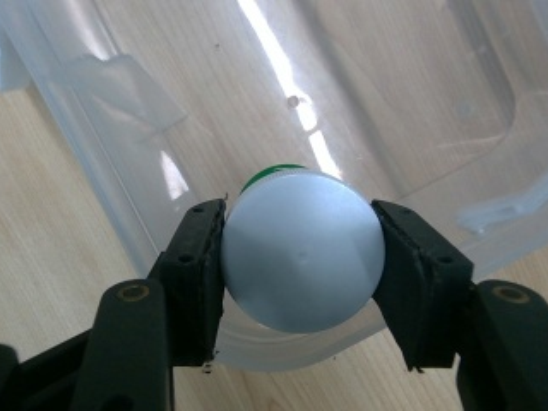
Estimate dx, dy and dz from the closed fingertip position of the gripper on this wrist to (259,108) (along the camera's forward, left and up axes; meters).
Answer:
(0.083, 0.014, 0.057)

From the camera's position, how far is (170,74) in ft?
0.630

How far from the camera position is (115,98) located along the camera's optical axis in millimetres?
193

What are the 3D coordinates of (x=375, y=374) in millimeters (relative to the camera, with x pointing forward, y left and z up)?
(208, -57, -94)

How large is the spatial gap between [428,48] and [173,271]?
18.8 centimetres

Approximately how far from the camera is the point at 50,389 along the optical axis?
0.059 meters

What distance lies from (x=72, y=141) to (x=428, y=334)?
0.617 feet

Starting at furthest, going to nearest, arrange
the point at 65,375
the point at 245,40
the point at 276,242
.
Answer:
the point at 245,40 → the point at 276,242 → the point at 65,375

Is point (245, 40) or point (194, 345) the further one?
point (245, 40)

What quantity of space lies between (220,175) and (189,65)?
59mm

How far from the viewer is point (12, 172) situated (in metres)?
0.193

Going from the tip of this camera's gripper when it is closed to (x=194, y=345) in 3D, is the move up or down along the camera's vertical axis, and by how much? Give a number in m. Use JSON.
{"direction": "down", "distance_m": 0.022}

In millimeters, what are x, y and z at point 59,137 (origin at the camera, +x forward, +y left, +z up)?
(194, 114, 36)

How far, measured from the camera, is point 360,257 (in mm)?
85

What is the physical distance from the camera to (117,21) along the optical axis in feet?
0.620

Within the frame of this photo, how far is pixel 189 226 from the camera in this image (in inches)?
3.45

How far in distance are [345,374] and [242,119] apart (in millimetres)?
151

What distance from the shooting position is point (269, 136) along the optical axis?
0.197m

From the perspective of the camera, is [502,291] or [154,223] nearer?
[502,291]

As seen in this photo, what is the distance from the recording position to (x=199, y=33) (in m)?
0.191

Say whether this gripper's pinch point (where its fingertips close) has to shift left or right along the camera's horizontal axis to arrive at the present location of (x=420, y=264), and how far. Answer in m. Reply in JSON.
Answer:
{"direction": "right", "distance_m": 0.023}

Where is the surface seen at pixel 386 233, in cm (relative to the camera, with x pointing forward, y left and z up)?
(8.8, -2.6, -0.7)

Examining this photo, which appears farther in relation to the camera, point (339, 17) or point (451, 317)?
point (339, 17)

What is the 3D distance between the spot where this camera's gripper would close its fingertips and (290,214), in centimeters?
2.9

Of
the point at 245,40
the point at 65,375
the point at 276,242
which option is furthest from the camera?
the point at 245,40

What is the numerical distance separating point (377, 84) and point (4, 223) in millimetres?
212

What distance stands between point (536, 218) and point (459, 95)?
0.080 m
